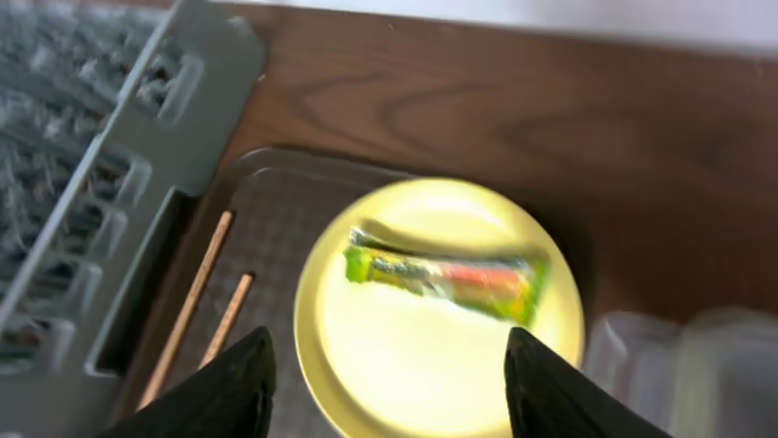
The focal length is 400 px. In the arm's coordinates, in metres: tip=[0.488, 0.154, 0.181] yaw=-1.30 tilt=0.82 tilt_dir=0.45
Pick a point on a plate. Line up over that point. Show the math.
Plate: pixel (401, 353)
Spot straight below the gripper: (436, 368)
Gap right in the image ≈ -0.023 m
Gap up in the image ≈ 0.010 m
Image right, in the arm's axes = (cos(yaw), sin(yaw)) = (cos(-1.30), sin(-1.30)) = (0.267, -0.964)
Image up, in the arm's axes = (-sin(yaw), cos(yaw)) = (0.964, 0.267)
Move = gap right × image right + gap up × image up = -0.023 × (0.267, -0.964) + 0.010 × (0.964, 0.267) = (0.003, 0.025) m
Goal = tip + move = (0.488, 0.154) + (0.003, 0.025) = (0.491, 0.179) m
Distance to move = √(0.003² + 0.025²) = 0.025 m
Lined up before moving (within 0.02 m)? 0.025 ≥ 0.02, so no
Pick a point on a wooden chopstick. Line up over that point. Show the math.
Wooden chopstick: pixel (203, 273)
Spot straight below the gripper: (436, 368)
Gap right in the image ≈ -0.183 m
Gap up in the image ≈ 0.070 m
Image right, in the arm's axes = (cos(yaw), sin(yaw)) = (cos(-1.30), sin(-1.30)) = (0.267, -0.964)
Image up, in the arm's axes = (-sin(yaw), cos(yaw)) = (0.964, 0.267)
Move = gap right × image right + gap up × image up = -0.183 × (0.267, -0.964) + 0.070 × (0.964, 0.267) = (0.019, 0.195) m
Goal = tip + move = (0.488, 0.154) + (0.019, 0.195) = (0.507, 0.349) m
Distance to move = √(0.019² + 0.195²) = 0.196 m
Lined up before moving (within 0.02 m)? 0.196 ≥ 0.02, so no
